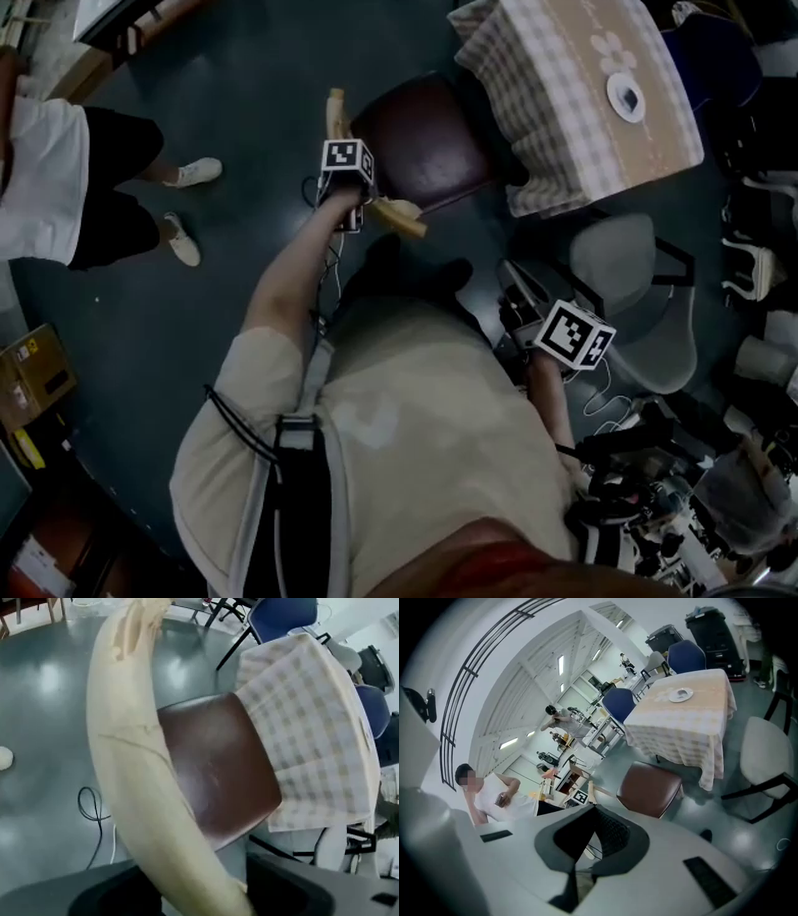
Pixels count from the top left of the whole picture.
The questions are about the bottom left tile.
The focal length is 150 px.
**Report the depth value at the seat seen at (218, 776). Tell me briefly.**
Looks like 0.370 m.

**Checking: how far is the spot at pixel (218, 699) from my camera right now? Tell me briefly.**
It's roughly 0.427 m from the lens.

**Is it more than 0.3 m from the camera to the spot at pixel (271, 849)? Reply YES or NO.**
YES

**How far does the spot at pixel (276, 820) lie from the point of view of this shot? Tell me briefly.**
0.539 m.

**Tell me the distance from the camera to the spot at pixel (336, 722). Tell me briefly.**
That's 0.357 m.

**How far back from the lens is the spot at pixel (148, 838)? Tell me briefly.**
Close to 0.059 m.

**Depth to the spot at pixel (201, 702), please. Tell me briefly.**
Roughly 0.403 m.

